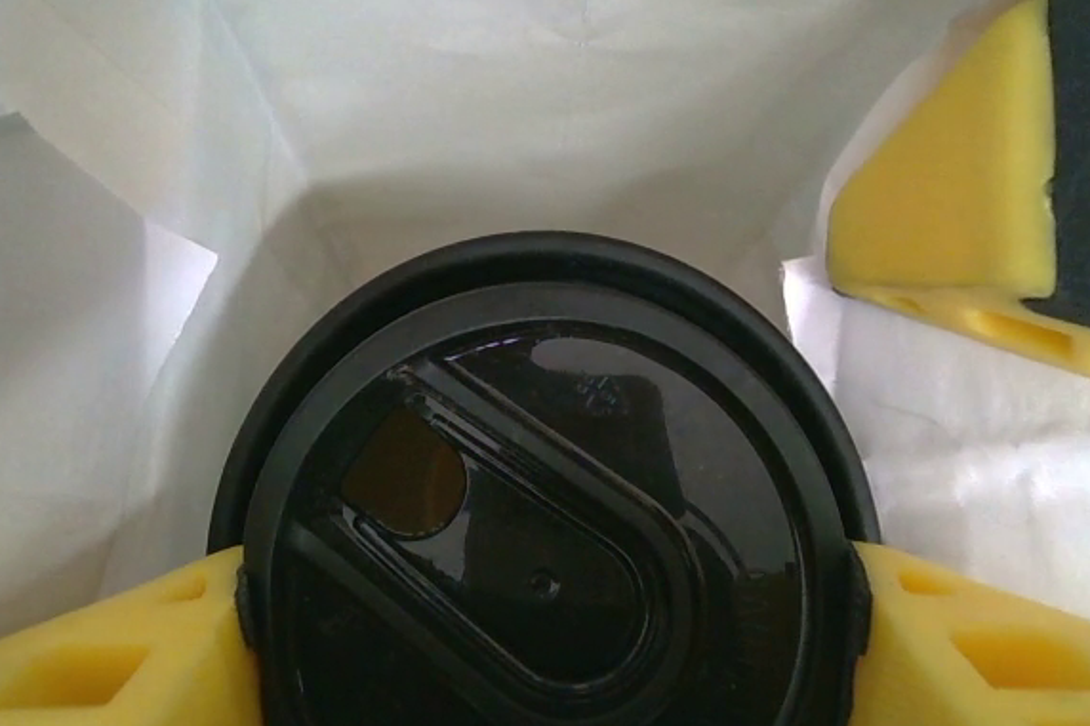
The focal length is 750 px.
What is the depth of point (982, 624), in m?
0.071
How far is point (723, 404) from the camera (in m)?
0.089
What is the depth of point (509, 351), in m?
0.089
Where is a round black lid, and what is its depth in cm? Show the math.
Location: (545, 498)
Endpoints: (218, 504), (869, 504)
Apparent span = 869 - 218 = 651 px
True span: about 7.9 cm
Distance from the camera = focal length * true span / apparent span = 750 * 7.9 / 651 = 9.1 cm
